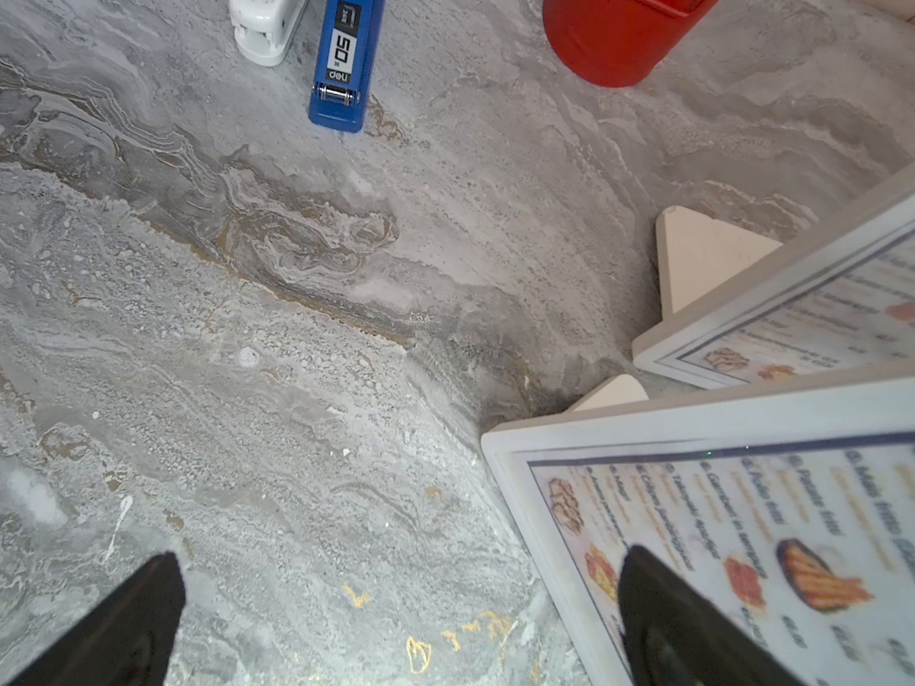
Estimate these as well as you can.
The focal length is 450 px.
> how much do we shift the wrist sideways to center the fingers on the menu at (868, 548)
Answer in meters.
right: 0.107 meters
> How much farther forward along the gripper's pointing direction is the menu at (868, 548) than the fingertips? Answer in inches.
approx. 0.2 inches
